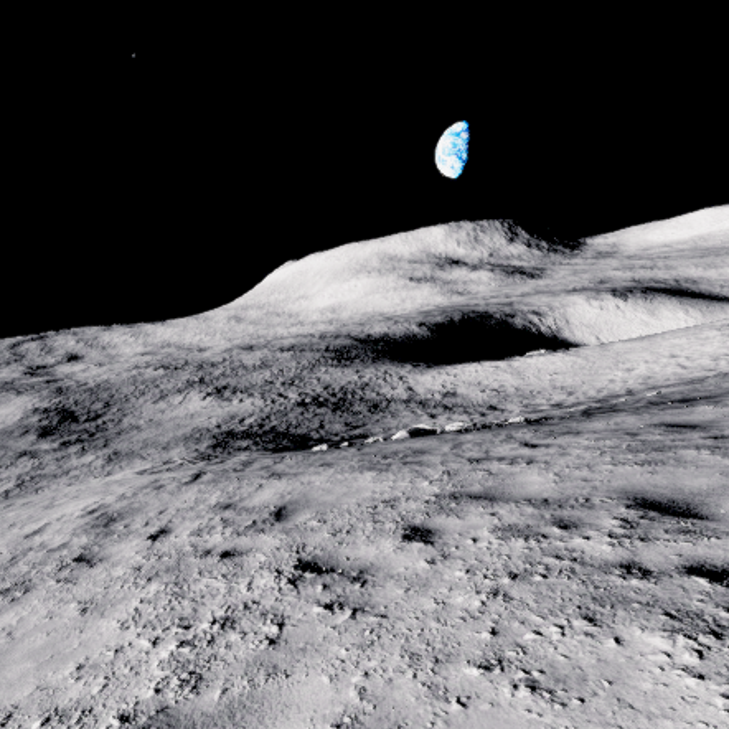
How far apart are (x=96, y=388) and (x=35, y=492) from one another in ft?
185

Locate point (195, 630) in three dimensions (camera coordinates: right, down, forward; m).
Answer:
(-1.24, 1.96, 3.55)

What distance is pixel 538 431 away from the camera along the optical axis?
1025 centimetres

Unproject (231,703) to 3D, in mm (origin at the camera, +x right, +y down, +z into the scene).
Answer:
(-704, 1809, 2552)

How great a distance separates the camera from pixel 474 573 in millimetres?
3712

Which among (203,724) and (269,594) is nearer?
(203,724)

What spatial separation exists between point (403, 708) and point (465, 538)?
7.47 feet

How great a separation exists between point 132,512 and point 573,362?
47.8 m

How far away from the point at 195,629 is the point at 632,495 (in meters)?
3.88

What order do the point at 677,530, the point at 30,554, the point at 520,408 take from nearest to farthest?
the point at 677,530
the point at 30,554
the point at 520,408

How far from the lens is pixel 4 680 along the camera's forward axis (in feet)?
11.1

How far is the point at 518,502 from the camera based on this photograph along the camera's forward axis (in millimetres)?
5266

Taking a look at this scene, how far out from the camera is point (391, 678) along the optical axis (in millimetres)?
2548

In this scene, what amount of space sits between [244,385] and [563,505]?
6676 cm

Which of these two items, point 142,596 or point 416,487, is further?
point 416,487

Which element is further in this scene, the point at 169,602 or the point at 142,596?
the point at 142,596

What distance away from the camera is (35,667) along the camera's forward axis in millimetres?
3490

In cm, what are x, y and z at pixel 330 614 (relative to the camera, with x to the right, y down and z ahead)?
(-23, 171, 340)

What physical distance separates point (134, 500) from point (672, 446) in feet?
31.1

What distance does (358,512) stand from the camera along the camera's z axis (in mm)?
5984

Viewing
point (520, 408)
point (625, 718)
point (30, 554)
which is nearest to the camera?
point (625, 718)

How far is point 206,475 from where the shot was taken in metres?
12.5

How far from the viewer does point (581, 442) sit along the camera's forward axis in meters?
7.93
